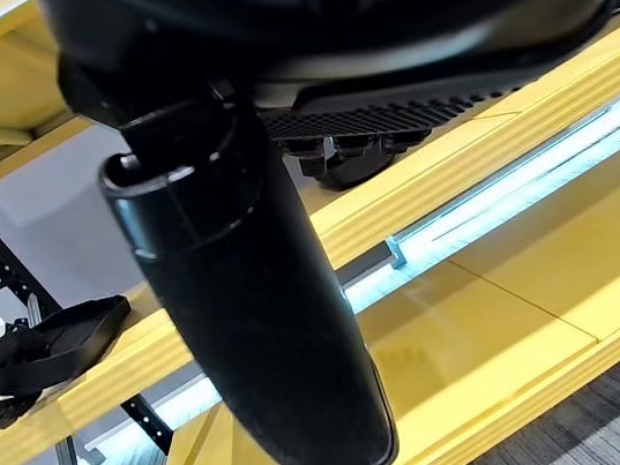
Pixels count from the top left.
What's the camera depth reading for pixel (x=118, y=40)? Pixel (x=118, y=40) appears at a camera distance of 5.2 cm.
Pixel (x=503, y=201) — depth? Pixel (x=503, y=201) sits 119.0 cm from the camera.
When you look at this photo, can you tell me which of the two, pixel (x=537, y=276) or pixel (x=327, y=379), is positioned farther away from the camera that took it? Checking pixel (x=537, y=276) against pixel (x=327, y=379), the farther from the camera turns out to be pixel (x=537, y=276).
Pick the nearer of pixel (x=274, y=79) and pixel (x=594, y=246). Between pixel (x=594, y=246) and pixel (x=274, y=79), the nearer to the camera turns out to be pixel (x=274, y=79).
Estimate depth: pixel (x=559, y=81). In this image, the depth of pixel (x=559, y=81) is roughly 41.4 cm.
Please give distance of pixel (x=559, y=81) from pixel (x=118, y=40). A straight line from pixel (x=559, y=81) to pixel (x=118, y=40) would be 51.4 cm long.
